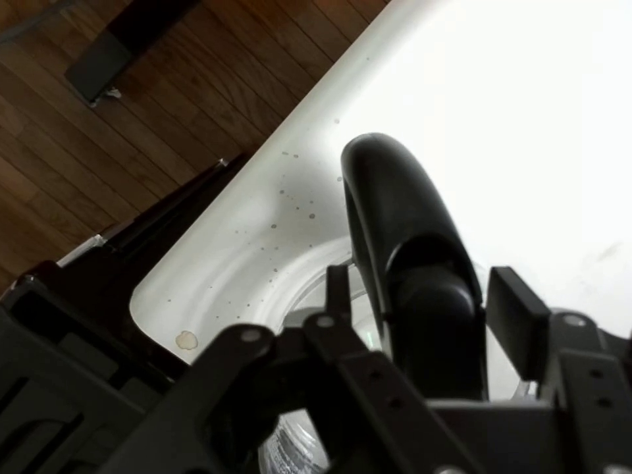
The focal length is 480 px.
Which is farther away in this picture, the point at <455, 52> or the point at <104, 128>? The point at <104, 128>, I'd say.
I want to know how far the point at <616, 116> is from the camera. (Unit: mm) Close to 262 mm.
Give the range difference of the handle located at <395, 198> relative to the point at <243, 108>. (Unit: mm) Around -995 mm, I think.
